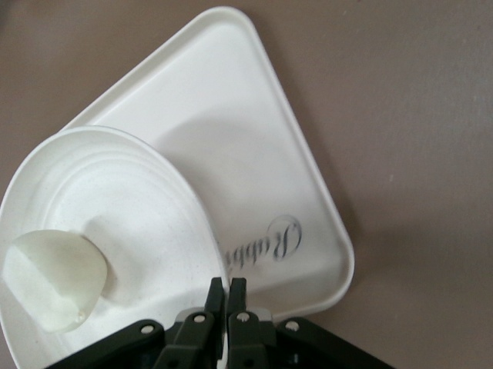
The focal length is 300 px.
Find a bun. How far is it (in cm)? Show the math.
Pixel: (55, 280)
Opposite edges: (21, 236), (91, 311)
Size in pixels = √((91 - 21)² + (311 - 236)²) = 103 px
Actual size ≈ 6.6 cm
Depth = focal length × actual size / size in pixels = 300 × 6.6 / 103 = 19.2 cm
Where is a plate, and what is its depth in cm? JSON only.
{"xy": [116, 215], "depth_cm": 20.3}
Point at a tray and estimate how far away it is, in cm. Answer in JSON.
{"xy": [254, 154], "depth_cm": 21.0}
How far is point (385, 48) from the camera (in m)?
0.175
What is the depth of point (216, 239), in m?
0.157
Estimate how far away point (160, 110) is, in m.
0.244
